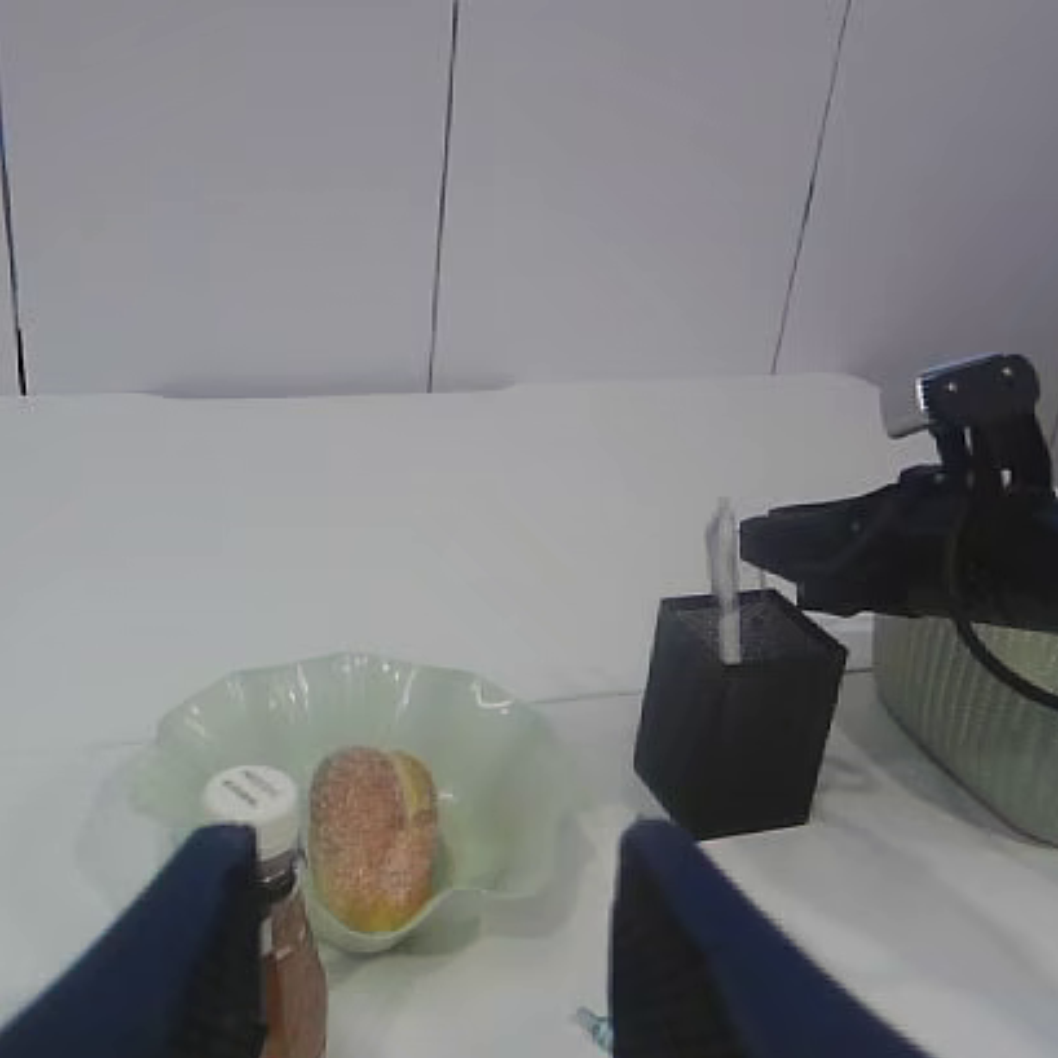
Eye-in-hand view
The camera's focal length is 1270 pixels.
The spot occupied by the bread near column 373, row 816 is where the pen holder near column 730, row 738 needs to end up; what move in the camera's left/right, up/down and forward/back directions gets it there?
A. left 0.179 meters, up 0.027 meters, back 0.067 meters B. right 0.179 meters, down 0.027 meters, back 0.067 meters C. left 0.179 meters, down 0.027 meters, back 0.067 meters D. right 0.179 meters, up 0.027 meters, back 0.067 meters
C. left 0.179 meters, down 0.027 meters, back 0.067 meters
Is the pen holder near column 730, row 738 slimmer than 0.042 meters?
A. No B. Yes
A. No
